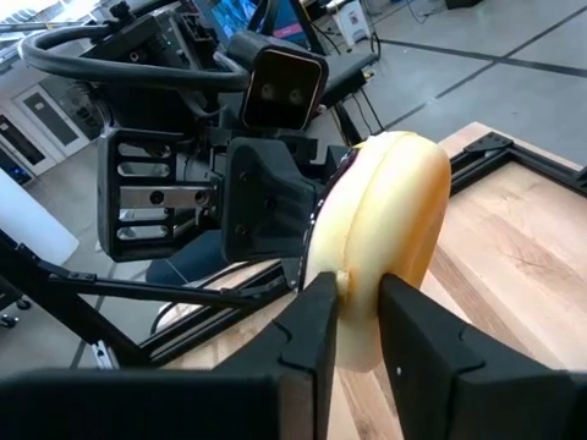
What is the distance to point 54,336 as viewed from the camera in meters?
3.173

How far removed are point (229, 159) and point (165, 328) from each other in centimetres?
64.6

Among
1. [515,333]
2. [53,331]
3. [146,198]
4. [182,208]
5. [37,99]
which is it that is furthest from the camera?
[37,99]

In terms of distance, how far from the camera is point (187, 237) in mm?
203

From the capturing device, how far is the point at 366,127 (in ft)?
10.901

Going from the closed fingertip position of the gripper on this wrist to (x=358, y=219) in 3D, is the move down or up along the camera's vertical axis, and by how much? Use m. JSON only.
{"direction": "up", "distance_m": 0.019}

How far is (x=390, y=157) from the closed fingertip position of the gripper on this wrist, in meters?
0.039

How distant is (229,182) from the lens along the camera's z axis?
7.25 inches

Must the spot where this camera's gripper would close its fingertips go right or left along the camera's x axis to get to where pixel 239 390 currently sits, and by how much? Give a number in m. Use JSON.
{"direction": "left", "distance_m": 0.023}

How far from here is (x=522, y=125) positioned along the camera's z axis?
2.259m

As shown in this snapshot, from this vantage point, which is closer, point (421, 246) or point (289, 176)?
point (421, 246)

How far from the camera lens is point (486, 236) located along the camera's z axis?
1.803 feet

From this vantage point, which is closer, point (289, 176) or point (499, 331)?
point (289, 176)

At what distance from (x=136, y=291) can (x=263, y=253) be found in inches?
19.58

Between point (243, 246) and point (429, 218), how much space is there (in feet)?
0.337

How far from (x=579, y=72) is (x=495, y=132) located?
2.355 meters

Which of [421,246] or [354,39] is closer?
[421,246]

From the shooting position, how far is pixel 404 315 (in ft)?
0.264

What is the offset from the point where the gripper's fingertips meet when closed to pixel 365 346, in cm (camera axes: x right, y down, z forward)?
(0.2, 1.7, 0.3)

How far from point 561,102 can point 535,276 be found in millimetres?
2331

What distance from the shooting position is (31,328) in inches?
138.99

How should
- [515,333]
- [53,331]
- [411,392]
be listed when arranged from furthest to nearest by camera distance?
[53,331] > [515,333] > [411,392]

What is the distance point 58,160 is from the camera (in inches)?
218.88

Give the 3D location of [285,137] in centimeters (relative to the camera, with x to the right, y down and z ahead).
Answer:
(-0.4, -4.7, 23.0)

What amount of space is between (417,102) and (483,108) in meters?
0.703

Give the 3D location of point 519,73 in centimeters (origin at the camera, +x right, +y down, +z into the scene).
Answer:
(163.0, -105.6, 275.8)

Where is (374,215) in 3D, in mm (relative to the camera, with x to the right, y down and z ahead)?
(22, -1, 105)
